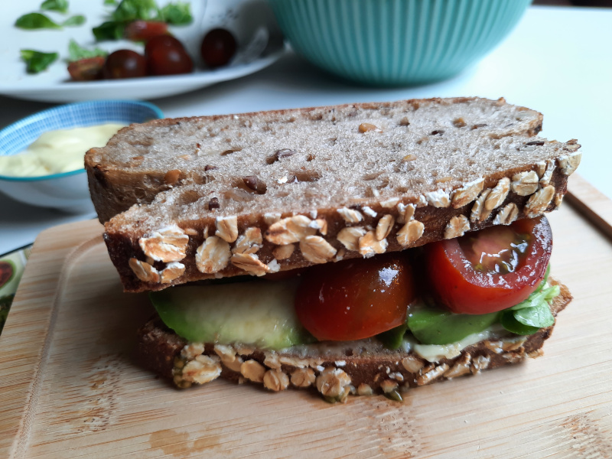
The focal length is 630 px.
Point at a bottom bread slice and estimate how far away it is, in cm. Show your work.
Position in the image: (329, 362)
Edges: (145, 365), (540, 353)
Size in pixels = √((540 - 145)² + (365 - 353)²) = 395 px
True size ≈ 10.5 cm
Depth = focal length × true size / size in pixels = 630 × 10.5 / 395 = 16.7 cm
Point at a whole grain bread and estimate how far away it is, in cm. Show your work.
Position in the image: (299, 147)
Edges: (88, 168), (541, 122)
Size in pixels = √((541 - 88)² + (168 - 122)²) = 455 px
True size ≈ 13.3 cm
Depth = focal length × true size / size in pixels = 630 × 13.3 / 455 = 18.4 cm
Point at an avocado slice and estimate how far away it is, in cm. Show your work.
Position in the image: (233, 314)
Edges: (155, 307), (299, 321)
Size in pixels = √((299 - 155)² + (321 - 307)²) = 145 px
True size ≈ 3.8 cm
Depth = focal length × true size / size in pixels = 630 × 3.8 / 145 = 16.5 cm
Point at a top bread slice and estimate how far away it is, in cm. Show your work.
Position in the image: (333, 187)
Edges: (107, 225), (577, 144)
Size in pixels = √((577 - 107)² + (225 - 144)²) = 477 px
True size ≈ 12.0 cm
Depth = focal length × true size / size in pixels = 630 × 12.0 / 477 = 15.8 cm
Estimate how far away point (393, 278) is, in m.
0.163
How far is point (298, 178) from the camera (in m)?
0.167
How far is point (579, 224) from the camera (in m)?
0.212
